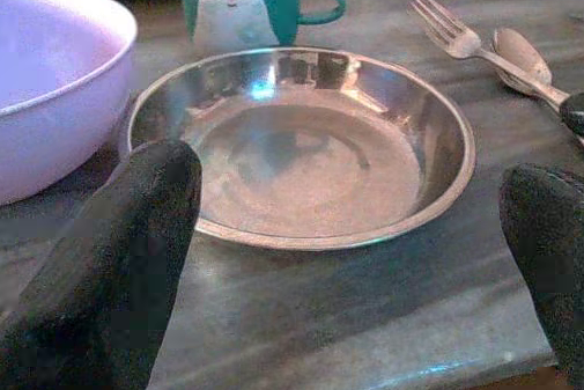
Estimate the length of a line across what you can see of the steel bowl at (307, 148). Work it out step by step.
True size: about 15.3 cm
Endpoints: (123, 148), (474, 148)
Size in pixels = 474 - 123 = 351 px
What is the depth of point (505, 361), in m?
0.162
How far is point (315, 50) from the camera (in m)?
0.277
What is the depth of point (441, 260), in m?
0.193
